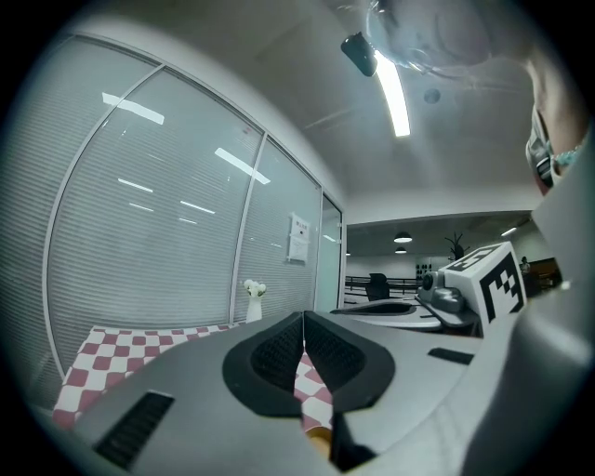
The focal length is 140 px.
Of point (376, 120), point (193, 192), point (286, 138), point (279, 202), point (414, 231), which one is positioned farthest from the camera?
point (414, 231)

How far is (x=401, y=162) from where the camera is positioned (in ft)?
7.00

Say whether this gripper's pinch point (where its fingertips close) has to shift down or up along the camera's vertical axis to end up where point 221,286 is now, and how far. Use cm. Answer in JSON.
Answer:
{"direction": "down", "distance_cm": 25.0}

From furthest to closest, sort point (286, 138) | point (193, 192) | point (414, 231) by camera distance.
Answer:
1. point (414, 231)
2. point (286, 138)
3. point (193, 192)

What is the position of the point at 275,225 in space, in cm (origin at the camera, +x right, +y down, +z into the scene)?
(-21.0, -12.3, 122.4)

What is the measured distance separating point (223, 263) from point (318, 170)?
1800mm

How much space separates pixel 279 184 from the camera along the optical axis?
1284 mm

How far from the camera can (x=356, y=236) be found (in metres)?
4.41

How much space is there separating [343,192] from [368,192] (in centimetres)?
53.2

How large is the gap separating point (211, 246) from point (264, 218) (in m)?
0.48

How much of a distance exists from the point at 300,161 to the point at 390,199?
1.97 m

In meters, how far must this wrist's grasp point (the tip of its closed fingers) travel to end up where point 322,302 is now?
2.03

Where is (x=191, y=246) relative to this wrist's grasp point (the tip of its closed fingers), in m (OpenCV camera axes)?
(-0.618, -0.011, 0.564)

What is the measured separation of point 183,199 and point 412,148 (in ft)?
10.22

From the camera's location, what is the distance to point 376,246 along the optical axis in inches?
158.33

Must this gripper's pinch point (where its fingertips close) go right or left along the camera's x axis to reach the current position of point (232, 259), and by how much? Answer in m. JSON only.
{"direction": "left", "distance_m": 0.454}

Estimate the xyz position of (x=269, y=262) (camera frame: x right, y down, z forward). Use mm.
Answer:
(-251, 195, 1142)

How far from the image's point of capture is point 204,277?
0.72 metres

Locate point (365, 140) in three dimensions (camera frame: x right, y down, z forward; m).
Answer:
(1.130, -1.679, 1.960)

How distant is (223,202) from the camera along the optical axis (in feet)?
2.78

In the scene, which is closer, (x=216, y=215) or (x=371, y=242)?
(x=216, y=215)

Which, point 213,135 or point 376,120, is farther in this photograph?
point 376,120

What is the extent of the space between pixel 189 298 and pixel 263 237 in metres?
0.68

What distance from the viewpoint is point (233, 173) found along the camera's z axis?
90.6 centimetres

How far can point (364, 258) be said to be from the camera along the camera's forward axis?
428.4cm

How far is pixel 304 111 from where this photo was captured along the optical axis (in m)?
1.62

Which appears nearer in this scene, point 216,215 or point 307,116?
point 216,215
